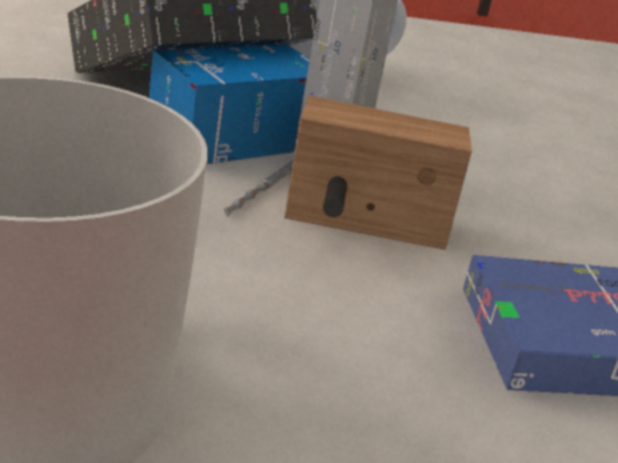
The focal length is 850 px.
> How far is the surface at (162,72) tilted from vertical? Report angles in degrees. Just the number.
0
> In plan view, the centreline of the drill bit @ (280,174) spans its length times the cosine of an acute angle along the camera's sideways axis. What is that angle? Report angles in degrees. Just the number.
64
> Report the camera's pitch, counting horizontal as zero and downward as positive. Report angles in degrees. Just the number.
30
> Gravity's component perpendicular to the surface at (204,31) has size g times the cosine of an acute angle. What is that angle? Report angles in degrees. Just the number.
62
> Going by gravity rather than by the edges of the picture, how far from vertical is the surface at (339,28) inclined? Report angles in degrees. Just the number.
0
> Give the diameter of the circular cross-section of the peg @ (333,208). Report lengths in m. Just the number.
0.010
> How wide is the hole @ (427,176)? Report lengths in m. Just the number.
0.010
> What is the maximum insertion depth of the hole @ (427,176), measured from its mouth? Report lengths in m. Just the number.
0.003
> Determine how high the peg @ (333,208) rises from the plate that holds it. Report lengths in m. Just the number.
0.026
